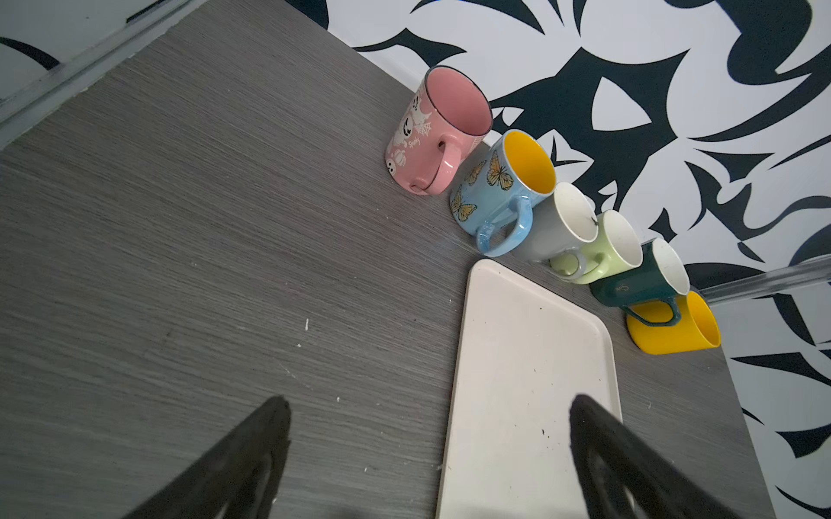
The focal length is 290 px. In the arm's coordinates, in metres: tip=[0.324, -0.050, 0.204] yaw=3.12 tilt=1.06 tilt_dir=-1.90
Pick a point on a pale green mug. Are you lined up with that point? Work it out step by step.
Pale green mug: at (613, 254)
Going straight down, the gripper lands at: (313, 420)
Offset right in the picture ≈ 0.329 m
Offset up in the picture ≈ 0.180 m
Picture right, in the arm's axes = (cos(yaw), sin(yaw)) = (cos(3.12), sin(3.12)) = (-1.000, 0.022)
Picture up, in the arm's axes = (-sin(yaw), cos(yaw)) = (-0.022, -1.000)
Move = offset right × picture right + offset up × picture up = 0.329 × (-1.000, 0.022) + 0.180 × (-0.022, -1.000) = (-0.333, -0.173) m
Goal = tip + move = (0.324, -0.050) + (-0.333, -0.173) = (-0.009, -0.223) m
Length of the move = √((-0.333)² + (-0.173)²) = 0.375 m
Lined up (within 0.02 m)? 0.375 ≥ 0.02, so no
